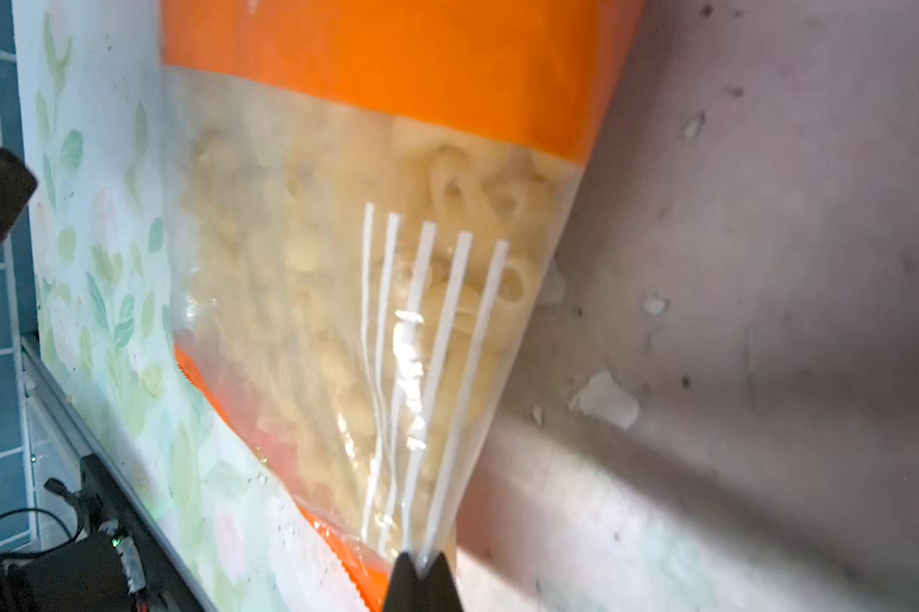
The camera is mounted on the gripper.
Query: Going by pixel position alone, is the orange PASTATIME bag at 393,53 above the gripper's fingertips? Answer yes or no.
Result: Yes.
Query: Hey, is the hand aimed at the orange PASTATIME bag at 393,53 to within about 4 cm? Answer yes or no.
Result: No
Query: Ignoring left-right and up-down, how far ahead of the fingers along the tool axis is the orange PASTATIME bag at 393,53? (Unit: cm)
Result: About 1.8 cm, forward only.
